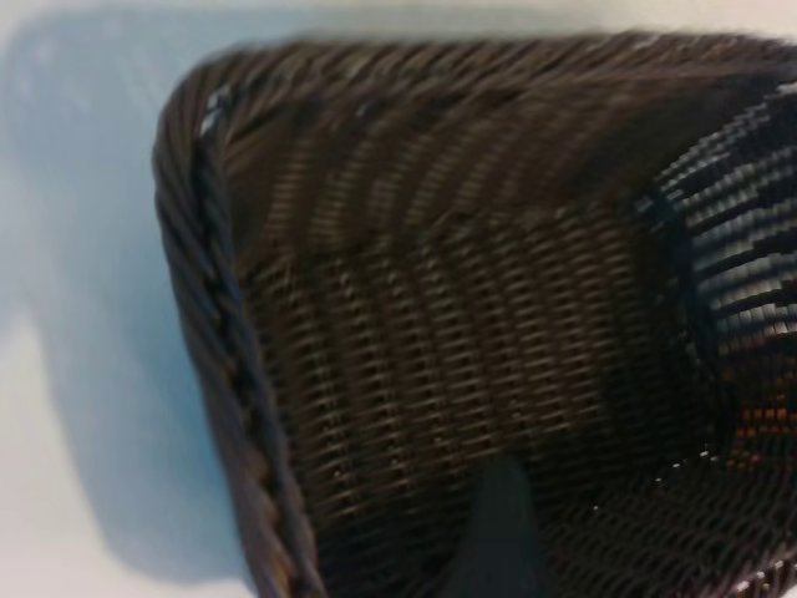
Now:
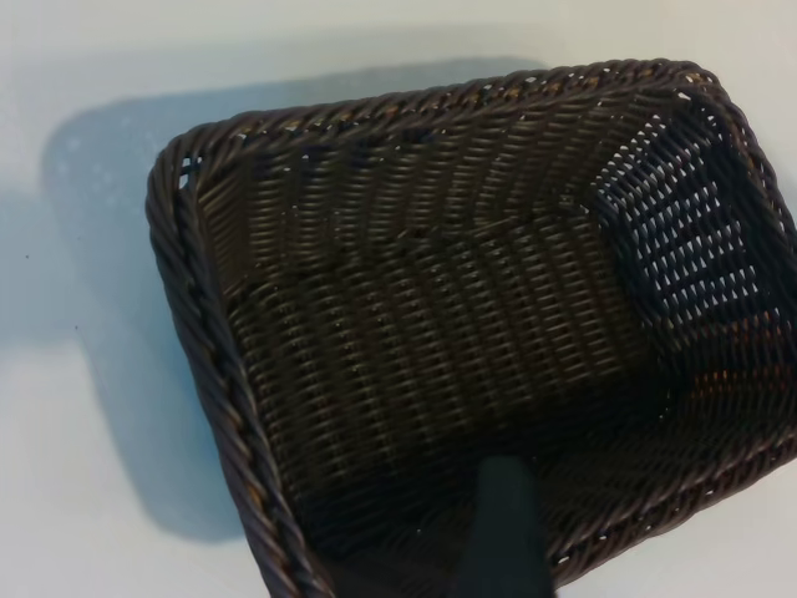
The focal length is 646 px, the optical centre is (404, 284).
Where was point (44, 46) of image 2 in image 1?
out of view
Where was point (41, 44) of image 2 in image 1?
out of view
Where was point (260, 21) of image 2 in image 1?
out of view
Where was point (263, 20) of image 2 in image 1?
out of view
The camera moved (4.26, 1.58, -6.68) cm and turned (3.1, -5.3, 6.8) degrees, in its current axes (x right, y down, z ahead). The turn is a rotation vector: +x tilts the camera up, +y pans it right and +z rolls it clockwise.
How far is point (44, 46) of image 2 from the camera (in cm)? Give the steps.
Match in image 1: out of view, so can't triangulate
Estimated depth: about 18.9 cm
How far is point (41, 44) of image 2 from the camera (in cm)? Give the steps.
Match in image 1: out of view, so can't triangulate
Estimated depth: about 18.9 cm
